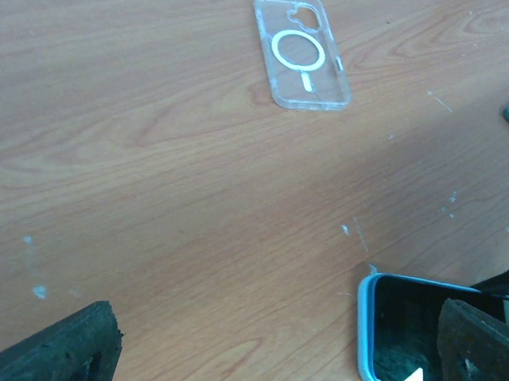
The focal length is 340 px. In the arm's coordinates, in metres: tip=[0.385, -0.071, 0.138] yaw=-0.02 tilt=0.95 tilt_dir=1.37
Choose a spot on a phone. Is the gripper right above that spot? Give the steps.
Phone: at (398, 305)
Going straight down, the gripper lands at: (226, 352)
Offset right in the image: about 0.114 m
Offset up in the image: about 0.030 m
Image right, in the arm's axes = (cos(yaw), sin(yaw)) = (cos(-0.02), sin(-0.02)) = (1.000, -0.020)
Image up, in the arm's axes = (-sin(yaw), cos(yaw)) = (0.020, 1.000)
Move = offset right * image right + offset up * image up = 0.114 * (1.000, -0.020) + 0.030 * (0.020, 1.000) = (0.115, 0.028) m
New position = tip + move = (0.385, -0.071) + (0.115, 0.028) = (0.500, -0.043) m
Length of the move = sqrt(0.115^2 + 0.028^2) = 0.118 m
Lined up (within 0.02 m)? 0.118 >= 0.02, so no
